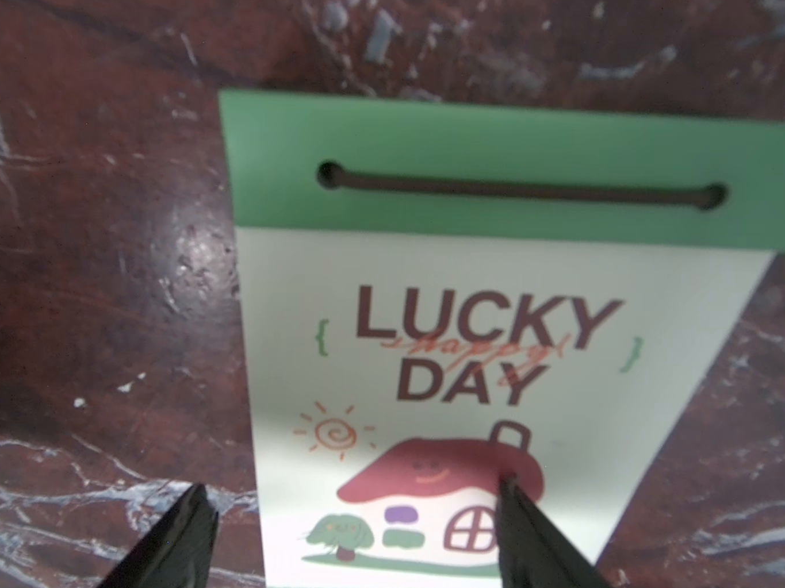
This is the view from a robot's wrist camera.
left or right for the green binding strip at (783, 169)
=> right
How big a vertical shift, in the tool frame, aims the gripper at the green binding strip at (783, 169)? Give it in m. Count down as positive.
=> -0.073
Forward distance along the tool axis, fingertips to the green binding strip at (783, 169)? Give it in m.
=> 0.011
